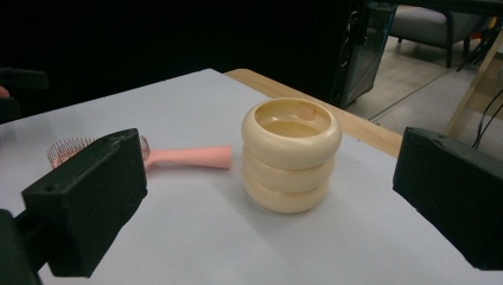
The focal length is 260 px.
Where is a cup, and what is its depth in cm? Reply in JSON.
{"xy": [291, 127], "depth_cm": 31.6}
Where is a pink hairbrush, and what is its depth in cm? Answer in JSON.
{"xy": [214, 157], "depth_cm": 32.7}
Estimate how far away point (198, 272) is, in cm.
23.2
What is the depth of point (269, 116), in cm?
30.4
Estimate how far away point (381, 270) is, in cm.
23.6
